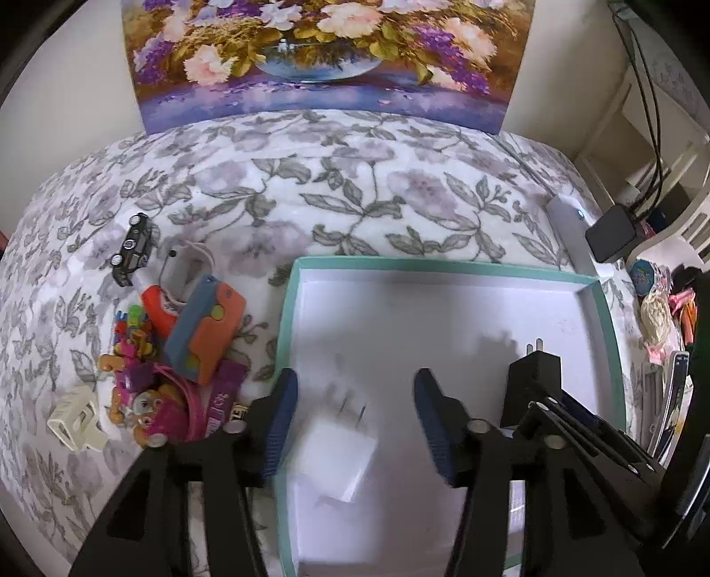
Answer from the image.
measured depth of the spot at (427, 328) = 7.6 in
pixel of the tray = (444, 264)
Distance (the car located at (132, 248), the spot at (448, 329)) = 11.0 in
